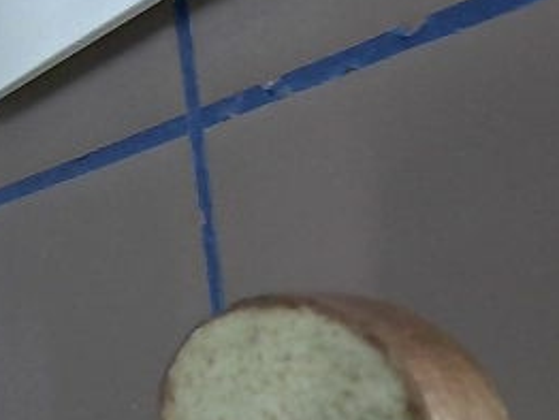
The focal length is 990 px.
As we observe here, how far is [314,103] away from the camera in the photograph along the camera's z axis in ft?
1.33

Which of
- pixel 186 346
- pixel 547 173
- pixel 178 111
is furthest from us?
pixel 178 111

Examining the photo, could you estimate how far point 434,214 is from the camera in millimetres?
358

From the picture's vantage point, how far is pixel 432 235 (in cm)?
35.9

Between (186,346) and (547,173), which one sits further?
(547,173)

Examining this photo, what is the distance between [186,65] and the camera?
0.47 m

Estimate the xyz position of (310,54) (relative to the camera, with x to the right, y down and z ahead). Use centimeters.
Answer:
(1.3, -6.3, 40.6)

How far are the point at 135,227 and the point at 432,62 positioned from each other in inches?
7.67

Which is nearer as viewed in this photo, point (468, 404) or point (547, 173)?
point (468, 404)

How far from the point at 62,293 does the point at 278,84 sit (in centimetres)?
19.6

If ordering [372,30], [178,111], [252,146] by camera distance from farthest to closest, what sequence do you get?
1. [178,111]
2. [252,146]
3. [372,30]

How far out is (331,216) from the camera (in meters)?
0.40

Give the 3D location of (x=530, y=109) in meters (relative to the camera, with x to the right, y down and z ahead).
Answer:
(0.084, -0.034, 0.328)

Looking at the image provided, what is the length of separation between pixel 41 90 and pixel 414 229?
0.897 feet

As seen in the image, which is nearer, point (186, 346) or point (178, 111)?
point (186, 346)

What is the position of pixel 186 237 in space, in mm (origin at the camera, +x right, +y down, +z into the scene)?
(-43, 13, 465)

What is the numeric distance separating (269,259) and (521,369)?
0.13 metres

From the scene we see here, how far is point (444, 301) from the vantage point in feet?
1.16

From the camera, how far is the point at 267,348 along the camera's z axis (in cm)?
16.5

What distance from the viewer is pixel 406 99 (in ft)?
1.21

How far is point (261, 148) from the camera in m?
0.43

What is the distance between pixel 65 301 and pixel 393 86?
0.822ft

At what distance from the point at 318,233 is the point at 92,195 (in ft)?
0.54
